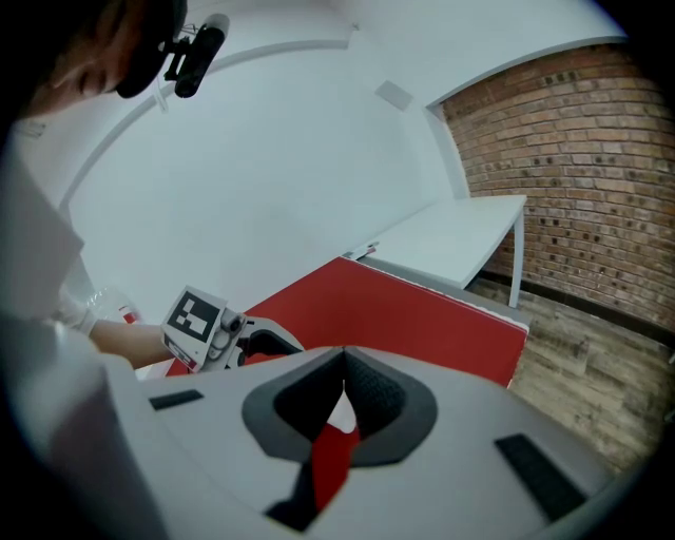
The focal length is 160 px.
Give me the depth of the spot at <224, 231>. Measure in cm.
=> 68.7 cm
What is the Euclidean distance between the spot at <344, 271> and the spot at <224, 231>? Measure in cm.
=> 62.9 cm
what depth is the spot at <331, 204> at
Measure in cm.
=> 84.2 cm
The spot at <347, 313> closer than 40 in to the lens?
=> Yep
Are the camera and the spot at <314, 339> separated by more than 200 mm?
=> Yep
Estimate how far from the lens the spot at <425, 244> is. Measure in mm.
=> 567 mm
